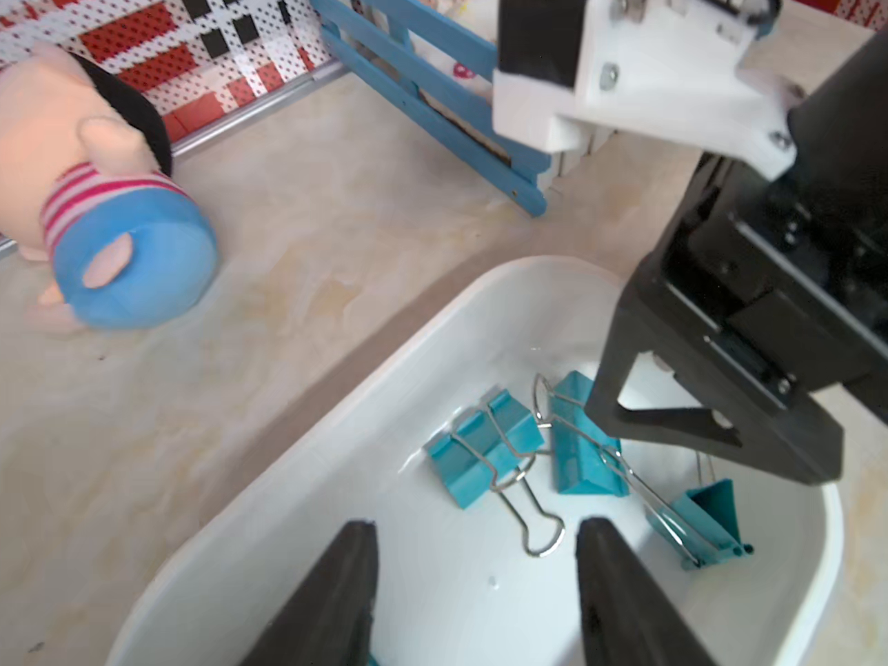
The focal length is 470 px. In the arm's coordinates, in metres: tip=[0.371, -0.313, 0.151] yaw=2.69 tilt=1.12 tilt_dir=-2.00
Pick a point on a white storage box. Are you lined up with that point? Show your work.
White storage box: pixel (475, 629)
Going straight down, the gripper lands at: (490, 608)
Error right in the picture ≈ -0.007 m
Error up in the picture ≈ -0.007 m
Picture right, in the arm's axes = (cos(yaw), sin(yaw)) = (cos(2.69), sin(2.69)) = (-0.900, 0.436)
Picture up, in the arm's axes = (-sin(yaw), cos(yaw)) = (-0.436, -0.900)
Move = error right * picture right + error up * picture up = -0.007 * (-0.900, 0.436) + (-0.007) * (-0.436, -0.900) = (0.009, 0.003) m
Goal = tip + move = (0.371, -0.313) + (0.009, 0.003) = (0.380, -0.310) m
Distance to move = sqrt(0.009^2 + 0.003^2) = 0.009 m
Lined up (within 0.02 m)? 0.009 < 0.02, so yes
